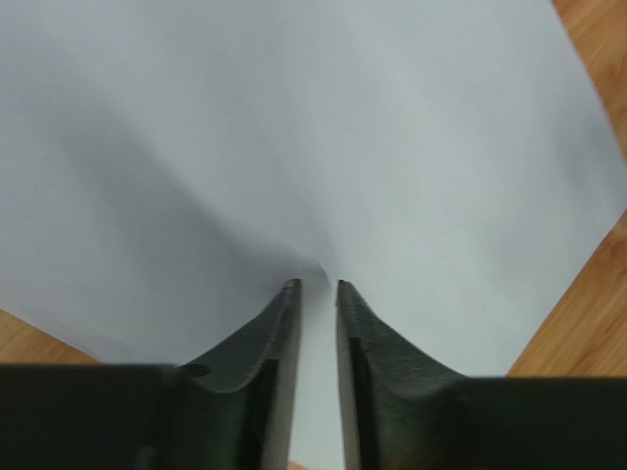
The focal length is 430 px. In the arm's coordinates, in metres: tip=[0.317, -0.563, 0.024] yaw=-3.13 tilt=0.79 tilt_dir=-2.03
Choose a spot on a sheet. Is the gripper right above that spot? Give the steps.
Sheet: at (166, 154)
Where the gripper would land: (312, 289)
Offset right in the picture ≈ -0.047 m
Offset up in the picture ≈ 0.048 m
Picture right, in the arm's axes = (cos(yaw), sin(yaw)) = (cos(-3.13), sin(-3.13)) = (-1.000, -0.012)
Picture up, in the arm's axes = (-sin(yaw), cos(yaw)) = (0.012, -1.000)
Move = offset right × picture right + offset up × picture up = -0.047 × (-1.000, -0.012) + 0.048 × (0.012, -1.000) = (0.048, -0.047) m
New position = tip + move = (0.317, -0.563) + (0.048, -0.047) = (0.365, -0.610) m
Length of the move = √(0.048² + (-0.047)²) = 0.067 m
Lined up (within 0.02 m)? 0.067 ≥ 0.02, so no
